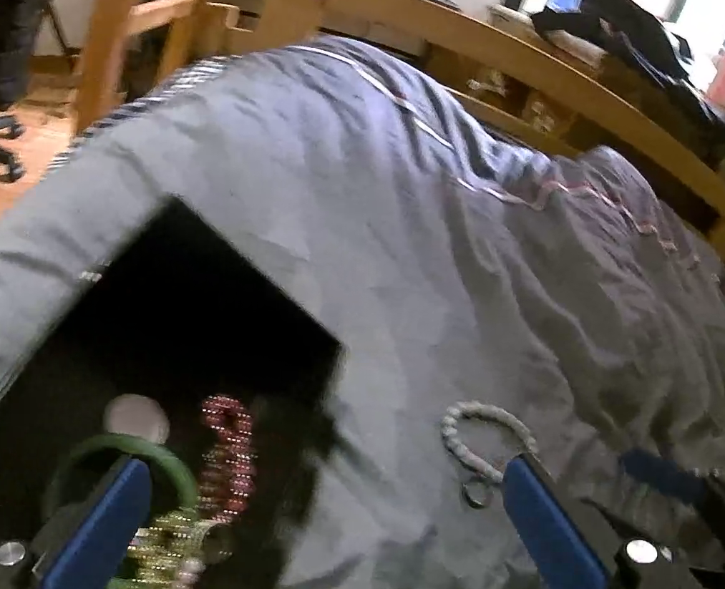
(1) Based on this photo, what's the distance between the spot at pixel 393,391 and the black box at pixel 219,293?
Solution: 12.6 cm
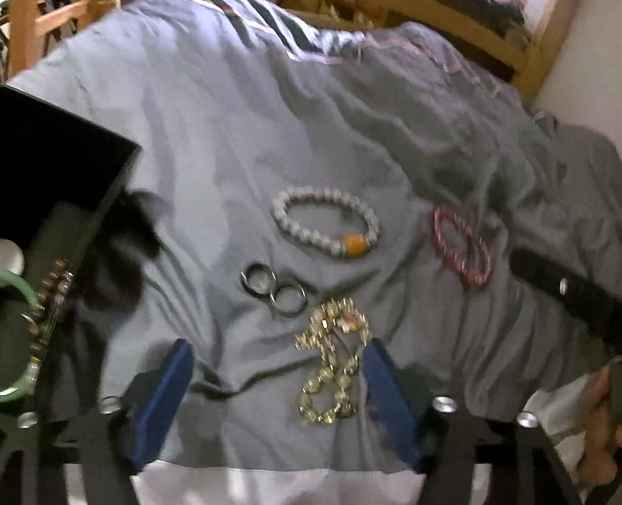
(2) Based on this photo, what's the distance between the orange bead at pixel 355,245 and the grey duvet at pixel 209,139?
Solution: 14.0 cm
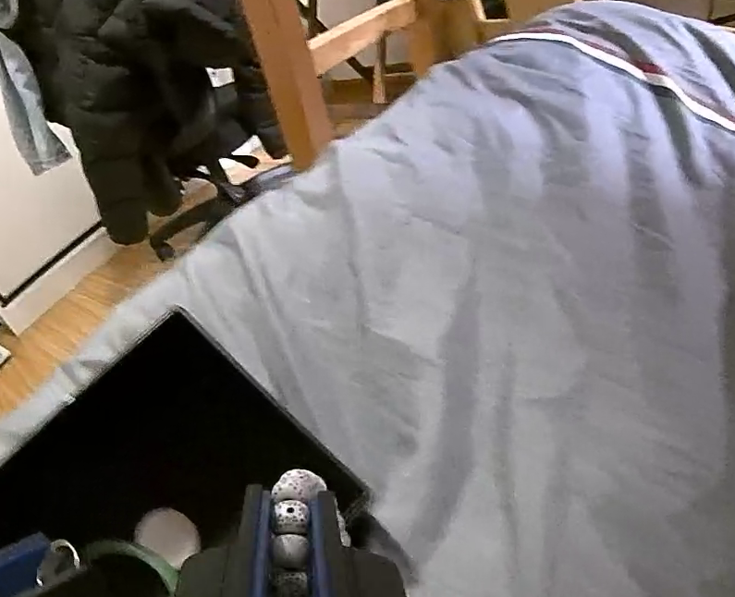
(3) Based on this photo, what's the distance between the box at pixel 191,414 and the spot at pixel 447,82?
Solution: 28.6 cm
